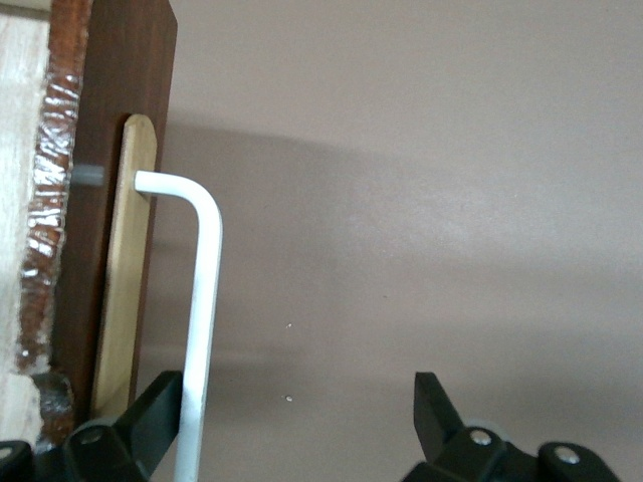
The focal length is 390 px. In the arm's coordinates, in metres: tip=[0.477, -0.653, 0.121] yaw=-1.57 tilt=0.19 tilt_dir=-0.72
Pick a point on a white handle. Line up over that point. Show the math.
White handle: at (153, 183)
Spot straight below the gripper: (290, 337)
Offset right in the picture ≈ -0.052 m
Offset up in the picture ≈ 0.083 m
Picture right, in the arm's axes = (cos(yaw), sin(yaw)) = (cos(-1.57), sin(-1.57)) = (0.001, -1.000)
Picture up, in the arm's axes = (-sin(yaw), cos(yaw)) = (1.000, 0.001)
Move = offset right × picture right + offset up × picture up = -0.052 × (0.001, -1.000) + 0.083 × (1.000, 0.001) = (0.083, 0.052) m
New position = tip + move = (0.477, -0.653) + (0.083, 0.052) = (0.560, -0.601) m
Distance to move = √(0.083² + 0.052²) = 0.098 m
Lined up already (within 0.02 m)? 0.098 ≥ 0.02, so no
